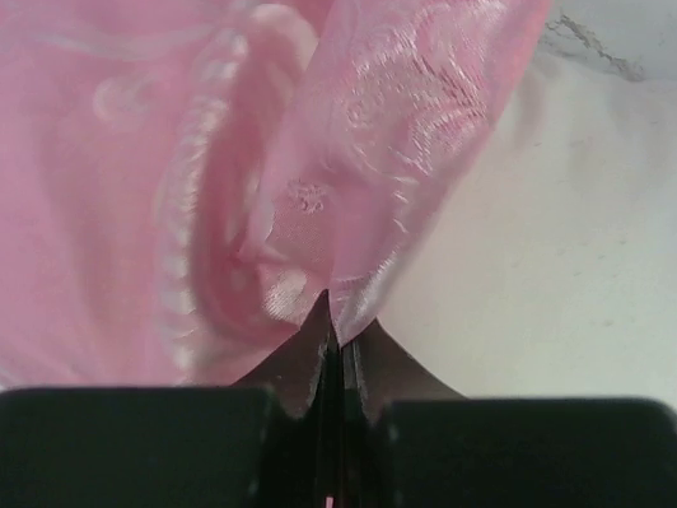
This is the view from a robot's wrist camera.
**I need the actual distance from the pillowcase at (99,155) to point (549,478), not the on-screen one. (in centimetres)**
Roughly 22.7 cm.

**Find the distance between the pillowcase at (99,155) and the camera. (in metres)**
Looks like 0.217 m.

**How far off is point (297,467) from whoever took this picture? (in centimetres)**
That's 5.4 cm.

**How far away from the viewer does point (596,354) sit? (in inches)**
I'd say 7.3 in.

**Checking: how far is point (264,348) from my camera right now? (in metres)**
I'd estimate 0.160 m.

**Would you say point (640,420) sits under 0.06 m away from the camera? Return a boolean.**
True

